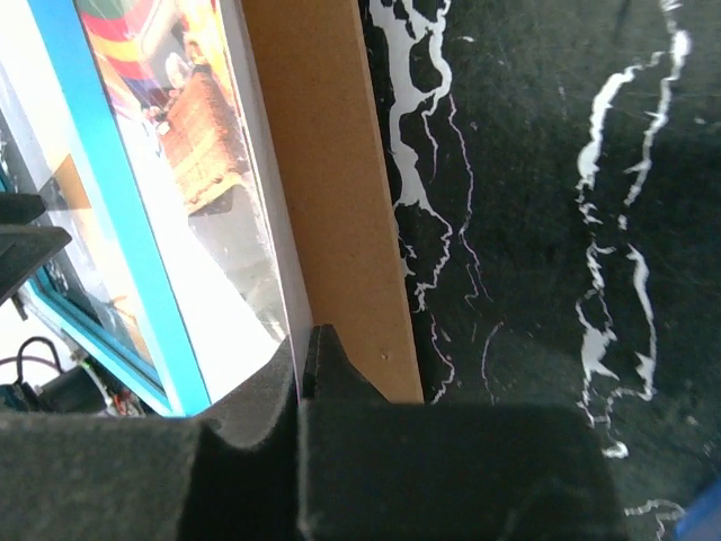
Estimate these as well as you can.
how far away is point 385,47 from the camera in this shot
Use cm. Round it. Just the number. 14
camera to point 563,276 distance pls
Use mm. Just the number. 132
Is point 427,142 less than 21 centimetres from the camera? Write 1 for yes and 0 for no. 1
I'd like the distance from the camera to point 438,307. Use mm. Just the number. 167
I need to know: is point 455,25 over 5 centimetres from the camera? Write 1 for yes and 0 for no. 1
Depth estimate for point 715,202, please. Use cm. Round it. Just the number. 10
